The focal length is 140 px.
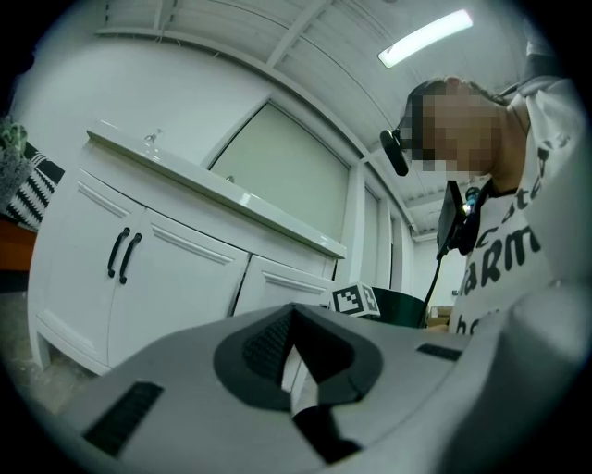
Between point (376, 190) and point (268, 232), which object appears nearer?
point (268, 232)

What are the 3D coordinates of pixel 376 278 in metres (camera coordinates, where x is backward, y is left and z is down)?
(-2.073, -1.336, 0.677)

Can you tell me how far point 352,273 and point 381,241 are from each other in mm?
1249

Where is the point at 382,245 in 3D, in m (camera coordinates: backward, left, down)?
(-2.215, -1.512, 0.148)

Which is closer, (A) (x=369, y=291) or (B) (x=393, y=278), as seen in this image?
(A) (x=369, y=291)

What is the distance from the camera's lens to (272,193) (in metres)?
1.22

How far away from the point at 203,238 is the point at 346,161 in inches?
93.07

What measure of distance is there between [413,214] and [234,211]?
3981mm

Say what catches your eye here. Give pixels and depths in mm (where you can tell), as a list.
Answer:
- white panelled vanity cabinet [140,277]
- pale countertop [231,193]: 334 mm

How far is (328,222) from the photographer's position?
160.5 centimetres

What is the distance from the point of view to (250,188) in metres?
1.10

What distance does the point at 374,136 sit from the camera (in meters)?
1.74

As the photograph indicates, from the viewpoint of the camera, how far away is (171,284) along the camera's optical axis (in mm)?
253

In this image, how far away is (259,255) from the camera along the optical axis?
0.40 metres

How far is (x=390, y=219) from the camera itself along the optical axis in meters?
2.92

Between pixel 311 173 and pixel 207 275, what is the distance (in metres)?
1.56

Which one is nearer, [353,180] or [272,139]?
[272,139]

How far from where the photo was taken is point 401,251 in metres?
2.56
